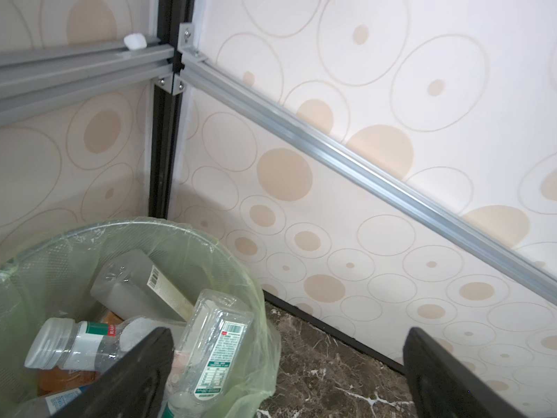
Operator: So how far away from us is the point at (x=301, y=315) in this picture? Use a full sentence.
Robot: Measured from the camera, the point at (x=301, y=315) is 0.642 m away.
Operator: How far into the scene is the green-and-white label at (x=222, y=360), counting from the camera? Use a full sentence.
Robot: From the viewpoint of this photo, the green-and-white label at (x=222, y=360) is 0.252 m away.
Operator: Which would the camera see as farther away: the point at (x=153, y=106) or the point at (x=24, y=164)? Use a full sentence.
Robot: For the point at (x=153, y=106) versus the point at (x=24, y=164), the deeper object is the point at (x=153, y=106).
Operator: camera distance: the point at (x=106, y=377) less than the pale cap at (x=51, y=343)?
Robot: yes
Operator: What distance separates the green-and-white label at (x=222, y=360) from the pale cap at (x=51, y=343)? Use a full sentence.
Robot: The green-and-white label at (x=222, y=360) and the pale cap at (x=51, y=343) sit about 0.162 m from each other.
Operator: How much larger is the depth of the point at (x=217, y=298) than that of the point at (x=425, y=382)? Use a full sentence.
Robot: The additional distance from the camera to the point at (x=217, y=298), beyond the point at (x=425, y=382), is 0.196 m.
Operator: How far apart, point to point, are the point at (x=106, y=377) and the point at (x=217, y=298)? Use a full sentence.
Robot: The Euclidean distance from the point at (x=106, y=377) to the point at (x=217, y=298) measures 0.213 m.
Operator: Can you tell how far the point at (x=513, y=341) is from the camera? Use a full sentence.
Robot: By my estimate, the point at (x=513, y=341) is 0.511 m from the camera.
